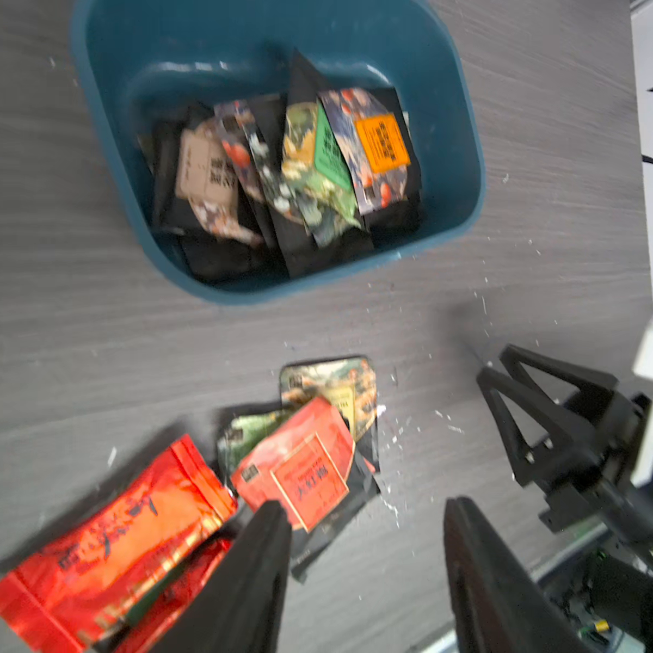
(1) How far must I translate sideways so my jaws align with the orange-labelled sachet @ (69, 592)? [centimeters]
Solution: 14.6 centimeters left
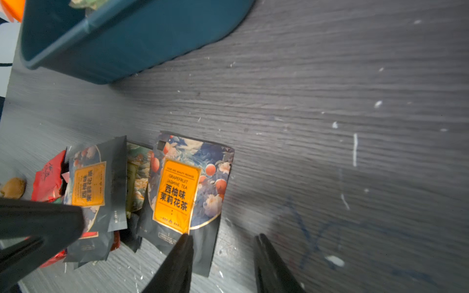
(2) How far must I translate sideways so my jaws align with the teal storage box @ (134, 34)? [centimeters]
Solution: 6.7 centimeters left
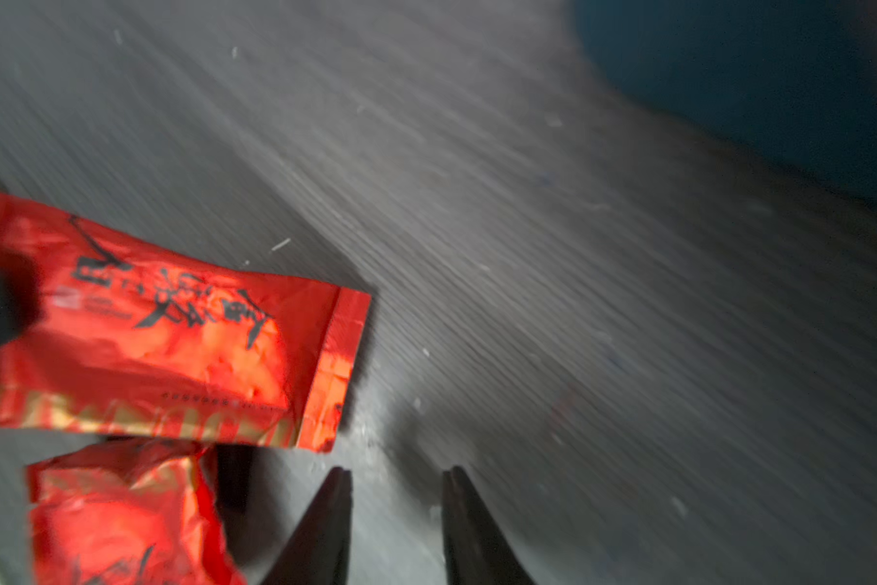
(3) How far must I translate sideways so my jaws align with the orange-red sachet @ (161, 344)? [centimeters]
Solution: 6.6 centimeters left
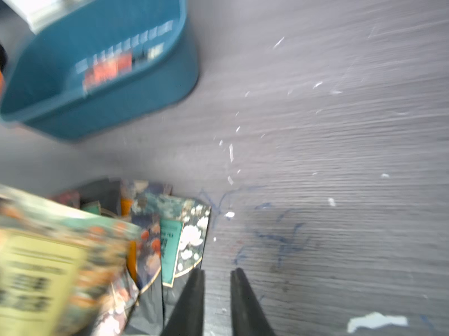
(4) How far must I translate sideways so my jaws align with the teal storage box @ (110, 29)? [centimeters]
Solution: 16.4 centimeters left
